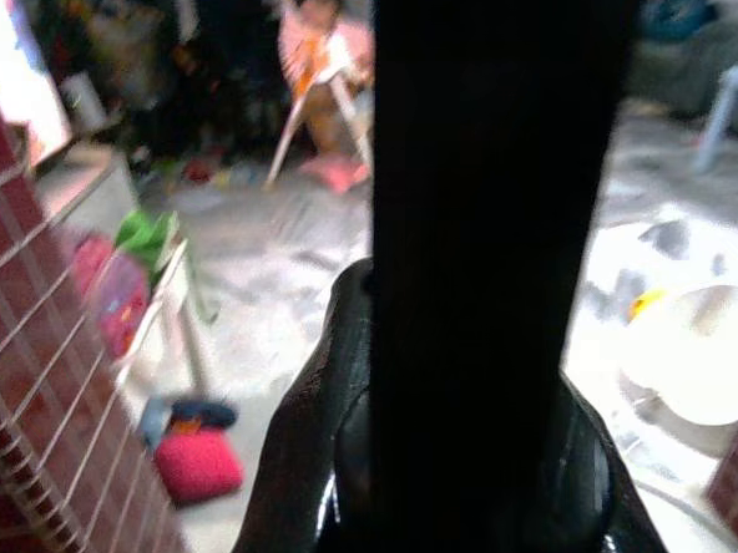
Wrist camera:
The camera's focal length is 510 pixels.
What distance is the black pole seen at <486, 231> from the camera at, in centimetres? Digits only. Answer: 5.6
